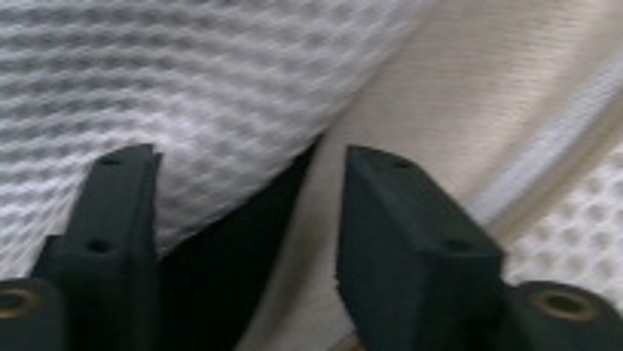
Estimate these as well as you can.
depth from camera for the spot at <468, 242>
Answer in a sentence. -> From where the picture was taken, the spot at <468, 242> is about 7.7 centimeters away.
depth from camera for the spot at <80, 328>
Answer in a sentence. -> From where the picture was taken, the spot at <80, 328> is about 7.2 centimeters away.
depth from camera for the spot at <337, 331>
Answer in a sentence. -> From where the picture was taken, the spot at <337, 331> is about 10.9 centimeters away.
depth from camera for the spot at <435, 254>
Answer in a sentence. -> From where the picture was taken, the spot at <435, 254> is about 7.4 centimeters away.
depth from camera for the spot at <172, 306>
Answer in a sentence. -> From where the picture was taken, the spot at <172, 306> is about 10.6 centimeters away.
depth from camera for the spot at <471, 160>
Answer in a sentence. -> From where the picture was taken, the spot at <471, 160> is about 11.5 centimeters away.
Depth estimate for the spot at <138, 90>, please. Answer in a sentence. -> The spot at <138, 90> is at a depth of 10.2 centimeters.
